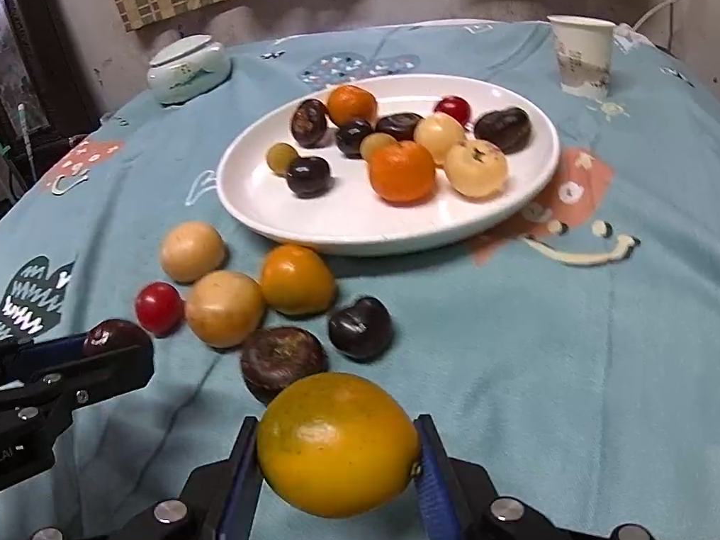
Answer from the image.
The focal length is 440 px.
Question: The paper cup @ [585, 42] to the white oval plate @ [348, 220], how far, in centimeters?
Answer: 31.1 cm

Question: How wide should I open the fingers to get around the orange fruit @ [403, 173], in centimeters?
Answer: 4.3 cm

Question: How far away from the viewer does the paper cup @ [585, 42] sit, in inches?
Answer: 12.3 in

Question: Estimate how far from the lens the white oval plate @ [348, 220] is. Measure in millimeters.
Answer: 284 mm

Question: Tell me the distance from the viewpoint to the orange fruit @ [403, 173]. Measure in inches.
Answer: 10.4 in

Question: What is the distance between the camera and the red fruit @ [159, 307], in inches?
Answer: 9.9 in

